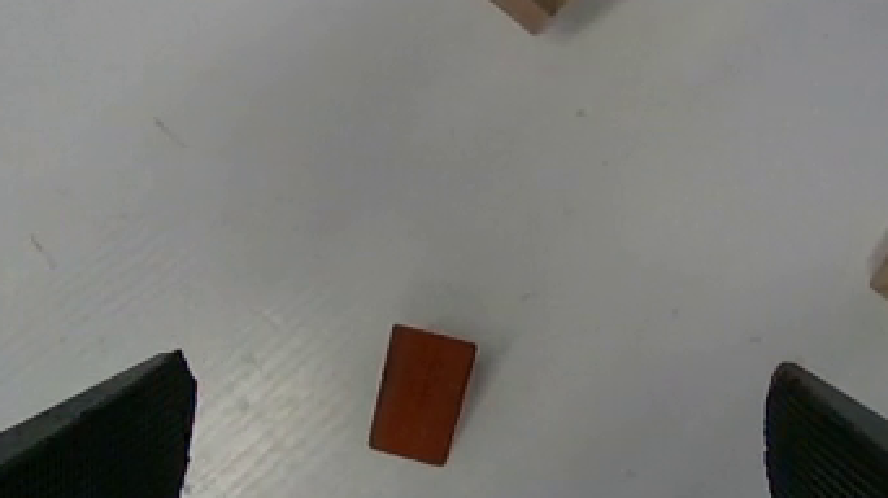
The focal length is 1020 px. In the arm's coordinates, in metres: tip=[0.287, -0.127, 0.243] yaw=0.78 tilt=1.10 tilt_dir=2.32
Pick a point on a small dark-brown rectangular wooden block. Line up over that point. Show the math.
Small dark-brown rectangular wooden block: at (427, 367)
Spot straight below the gripper: (456, 442)
Error right in the image: about -0.011 m
Error up in the image: about 0.025 m
Image right, in the arm's axes = (cos(yaw), sin(yaw)) = (cos(0.78), sin(0.78)) = (0.711, 0.703)
Image up, in the arm's axes = (-sin(yaw), cos(yaw)) = (-0.703, 0.711)
Move = error right * image right + error up * image up = -0.011 * (0.711, 0.703) + 0.025 * (-0.703, 0.711) = (-0.025, 0.010) m
New position = tip + move = (0.287, -0.127) + (-0.025, 0.010) = (0.262, -0.117) m
Length of the move = sqrt((-0.025)^2 + 0.010^2) = 0.027 m
Lined up before moving (within 0.02 m)? 0.027 >= 0.02, so no
